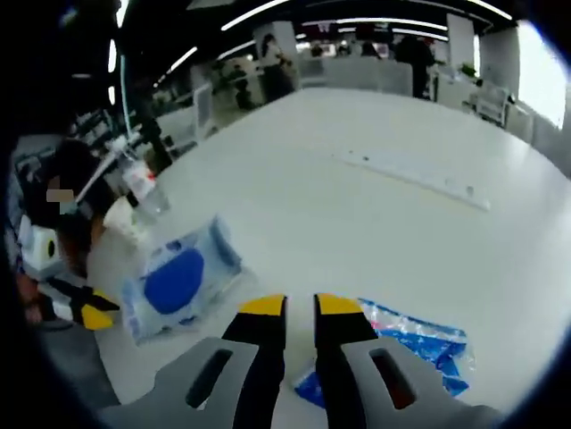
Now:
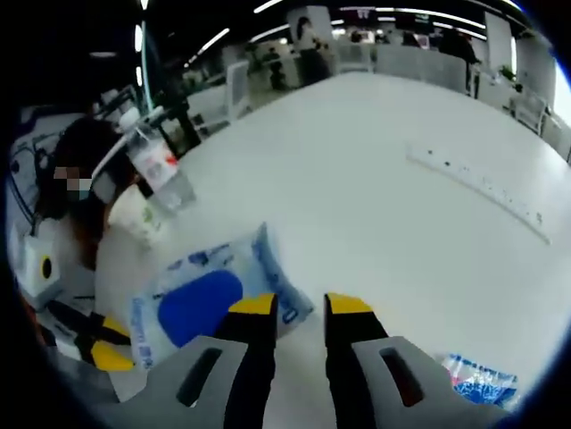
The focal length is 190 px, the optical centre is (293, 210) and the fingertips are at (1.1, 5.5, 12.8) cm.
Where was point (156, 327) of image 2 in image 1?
[143, 302]
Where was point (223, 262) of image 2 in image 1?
[191, 245]
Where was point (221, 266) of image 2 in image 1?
[190, 248]
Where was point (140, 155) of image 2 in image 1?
[127, 173]
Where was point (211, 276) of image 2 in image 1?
[183, 256]
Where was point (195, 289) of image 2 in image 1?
[172, 268]
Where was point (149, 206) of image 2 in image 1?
[135, 213]
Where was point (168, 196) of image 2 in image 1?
[150, 205]
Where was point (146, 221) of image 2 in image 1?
[133, 224]
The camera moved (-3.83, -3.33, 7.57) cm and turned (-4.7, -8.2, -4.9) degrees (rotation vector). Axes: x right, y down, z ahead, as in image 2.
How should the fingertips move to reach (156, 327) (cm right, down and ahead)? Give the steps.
Match in image 1: (143, 302)
Lens distortion: too large to triangulate
Depth: about 13.8 cm
Right of the camera: about -15.2 cm
Down from the camera: about 13.1 cm
From the fingertips = (right, down, depth) - fingertips = (-15.2, 13.1, 13.8) - (1.1, 5.5, 12.8) = (-16.3, 7.6, 1.0) cm
Would closing now pinch that exact spot? no
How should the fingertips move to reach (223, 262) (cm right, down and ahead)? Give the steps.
Match in image 1: (191, 245)
Lens distortion: significant, but it mostly cancels in the depth
Corrected for the turn = (191, 245) rotated by (4.7, 8.2, 4.9) degrees = (223, 220)
Shift in y = 220 - 262 = -42 px
Pixels from centre = 220 - 210 = 10 px
Depth = (focal length * move down - pixels from centre * move ahead) / shift = (190 * (-3.33) - 10 * 7.57) / (-42) = (-632.7 - 75.7) / (-42) = -708.4 / (-42) = 16.9 cm
Right of the camera: about -6.7 cm
Down from the camera: about 5.0 cm
From the fingertips = (right, down, depth) - fingertips = (-6.7, 5.0, 16.9) - (1.1, 5.5, 12.8) = (-7.8, -0.5, 4.1) cm
Would closing now pinch that exact spot? no
